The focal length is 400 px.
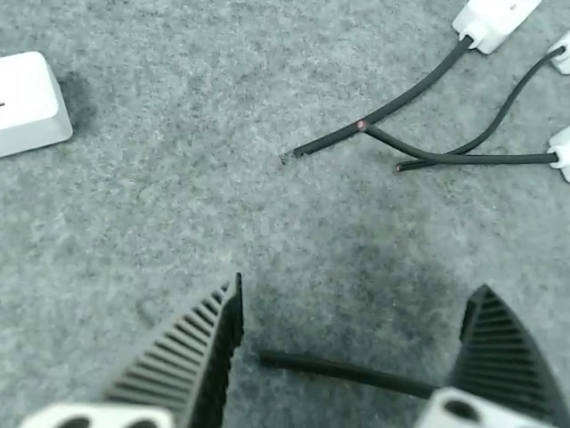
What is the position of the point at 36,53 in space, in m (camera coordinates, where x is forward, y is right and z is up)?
(0.122, -0.072, 0.047)

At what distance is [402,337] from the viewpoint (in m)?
0.14

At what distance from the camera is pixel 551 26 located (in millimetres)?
201

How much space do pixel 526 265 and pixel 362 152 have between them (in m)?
0.08

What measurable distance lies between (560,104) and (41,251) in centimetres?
22.2

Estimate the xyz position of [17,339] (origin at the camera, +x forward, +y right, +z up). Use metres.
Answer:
(0.117, -0.074, -0.037)

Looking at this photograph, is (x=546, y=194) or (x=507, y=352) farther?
(x=546, y=194)

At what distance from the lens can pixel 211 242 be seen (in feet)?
0.45

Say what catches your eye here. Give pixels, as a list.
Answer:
- black cord (343, 371)

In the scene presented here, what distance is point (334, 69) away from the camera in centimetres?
16.6

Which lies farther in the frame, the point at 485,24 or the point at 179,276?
the point at 485,24

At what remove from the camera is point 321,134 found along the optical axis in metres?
0.16

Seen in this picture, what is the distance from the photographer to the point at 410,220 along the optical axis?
153 mm

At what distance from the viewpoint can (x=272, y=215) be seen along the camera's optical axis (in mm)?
143

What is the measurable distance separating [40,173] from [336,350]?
112 mm

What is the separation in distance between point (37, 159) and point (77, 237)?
0.03 meters

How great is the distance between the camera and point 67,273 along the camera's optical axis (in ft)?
0.41

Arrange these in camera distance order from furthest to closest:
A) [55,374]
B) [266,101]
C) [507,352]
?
[266,101], [55,374], [507,352]
